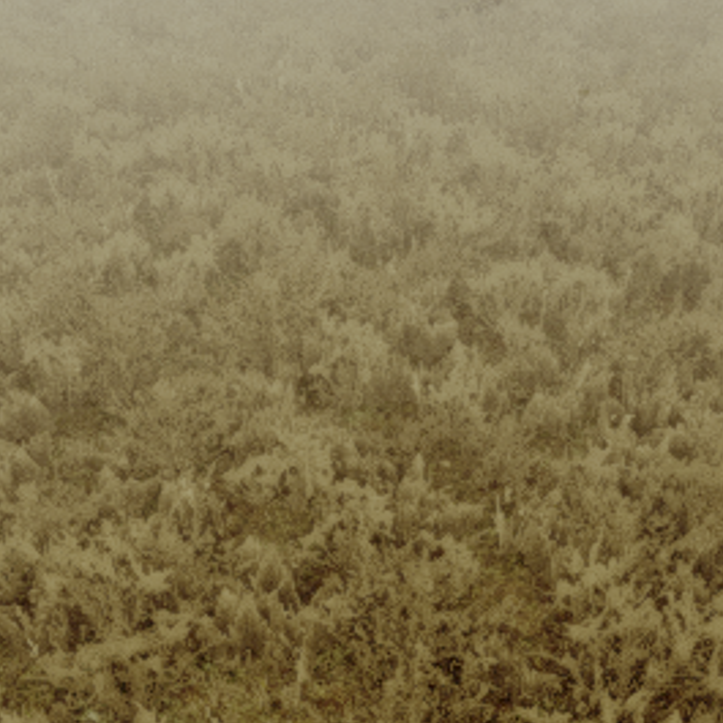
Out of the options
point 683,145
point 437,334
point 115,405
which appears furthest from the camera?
point 683,145

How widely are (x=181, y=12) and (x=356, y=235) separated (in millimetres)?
6256

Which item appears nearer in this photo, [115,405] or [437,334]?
[115,405]

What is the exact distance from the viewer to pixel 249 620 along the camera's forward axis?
403cm

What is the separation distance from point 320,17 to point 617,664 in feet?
29.8

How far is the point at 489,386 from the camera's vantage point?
529cm

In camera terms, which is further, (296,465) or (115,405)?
(115,405)

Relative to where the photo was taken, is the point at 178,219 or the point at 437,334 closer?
the point at 437,334

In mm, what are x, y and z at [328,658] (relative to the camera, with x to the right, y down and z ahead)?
(-142, 1352, 4068)

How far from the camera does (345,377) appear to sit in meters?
5.43

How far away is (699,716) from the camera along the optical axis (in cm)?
349

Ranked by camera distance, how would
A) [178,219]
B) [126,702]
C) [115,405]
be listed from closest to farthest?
[126,702] < [115,405] < [178,219]

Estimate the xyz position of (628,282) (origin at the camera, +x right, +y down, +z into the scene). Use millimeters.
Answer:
(2084, -630, 6675)

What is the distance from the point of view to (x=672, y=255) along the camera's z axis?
6.12 metres

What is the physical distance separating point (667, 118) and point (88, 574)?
22.1 feet

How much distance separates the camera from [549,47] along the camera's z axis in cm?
1042

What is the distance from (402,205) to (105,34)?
5.23 meters

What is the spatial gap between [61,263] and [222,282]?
116 centimetres

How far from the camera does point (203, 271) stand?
240 inches

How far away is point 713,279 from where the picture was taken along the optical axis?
20.1 feet

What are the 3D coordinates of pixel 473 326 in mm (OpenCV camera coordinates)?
(807, -269, 6189)

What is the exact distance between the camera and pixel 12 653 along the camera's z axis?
4.10 metres

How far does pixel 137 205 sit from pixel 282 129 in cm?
153
